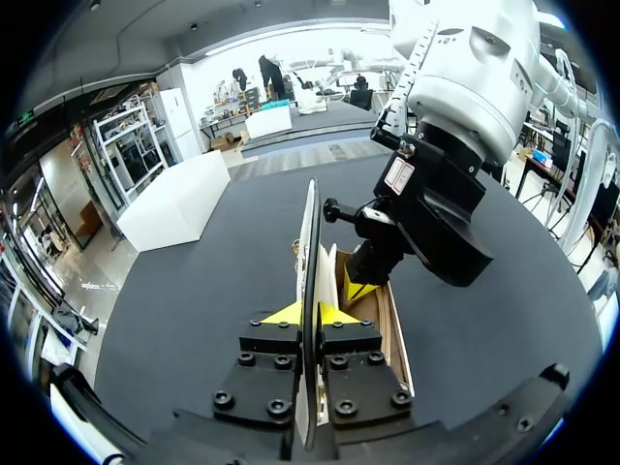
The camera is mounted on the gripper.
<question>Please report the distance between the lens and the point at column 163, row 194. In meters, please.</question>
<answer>Estimated at 0.490 meters.</answer>
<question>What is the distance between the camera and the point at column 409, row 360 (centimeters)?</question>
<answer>22.4 centimeters, roughly.</answer>
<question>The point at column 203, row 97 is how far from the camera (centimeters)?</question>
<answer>Roughly 409.2 centimeters from the viewpoint.</answer>
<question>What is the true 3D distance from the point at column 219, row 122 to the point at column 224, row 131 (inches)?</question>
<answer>Somewhere around 11.4 inches.</answer>
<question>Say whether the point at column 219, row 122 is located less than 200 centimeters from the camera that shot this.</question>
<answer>no</answer>
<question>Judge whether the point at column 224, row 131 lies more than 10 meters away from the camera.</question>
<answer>no</answer>
